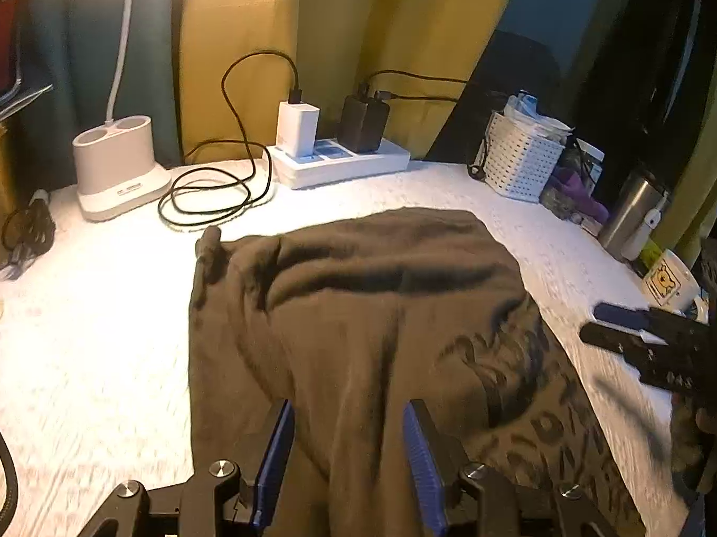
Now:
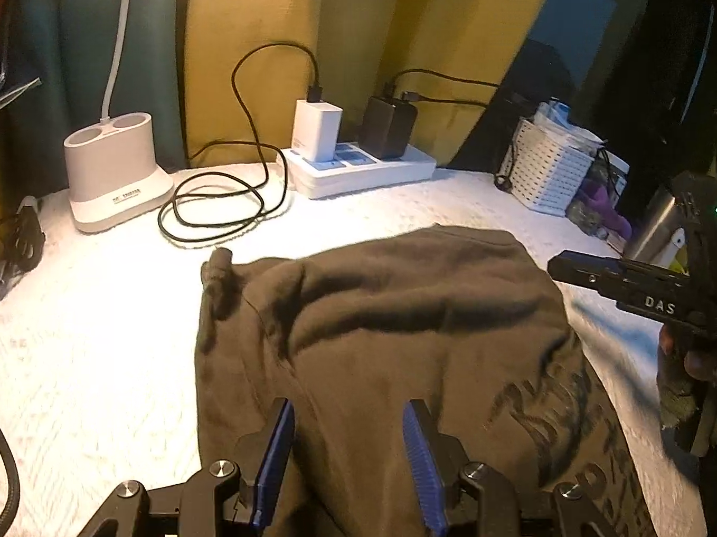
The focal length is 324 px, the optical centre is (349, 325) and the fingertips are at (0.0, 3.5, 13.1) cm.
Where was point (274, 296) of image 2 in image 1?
[255, 262]
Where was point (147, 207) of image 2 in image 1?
[147, 199]
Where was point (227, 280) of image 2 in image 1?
[217, 253]
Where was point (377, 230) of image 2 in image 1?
[350, 212]
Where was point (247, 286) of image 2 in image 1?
[233, 256]
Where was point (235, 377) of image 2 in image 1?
[221, 327]
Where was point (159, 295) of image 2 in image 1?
[158, 269]
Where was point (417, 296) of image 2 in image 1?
[378, 263]
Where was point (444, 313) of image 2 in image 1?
[402, 276]
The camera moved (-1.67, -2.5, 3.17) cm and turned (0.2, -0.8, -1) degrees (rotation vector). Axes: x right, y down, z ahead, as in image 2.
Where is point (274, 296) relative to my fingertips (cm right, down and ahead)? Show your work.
Match in image 1: (255, 262)
Lens distortion: too large to triangulate
Depth by eye ≈ 16.3 cm
Right of the camera = (x - centre x) · depth / focal length = (274 - 349) · 16.3 / 324 = -3.8 cm
Down from the camera = (y - centre y) · depth / focal length = (296 - 325) · 16.3 / 324 = -1.5 cm
From the fingertips = (right, down, depth) - fingertips = (-3.8, -1.5, 16.3) - (0.0, 3.5, 13.1) = (-3.8, -5.0, 3.2) cm
Is that point where the fingertips would close? no
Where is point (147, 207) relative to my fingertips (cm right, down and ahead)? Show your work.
Match in image 1: (147, 199)
Lens distortion: too large to triangulate
Depth by eye ≈ 22.9 cm
Right of the camera ≈ -17.7 cm
Down from the camera ≈ -10.3 cm
From the fingertips = (right, down, depth) - fingertips = (-17.7, -10.3, 22.9) - (0.0, 3.5, 13.1) = (-17.7, -13.8, 9.8) cm
Is that point where the fingertips would close? no
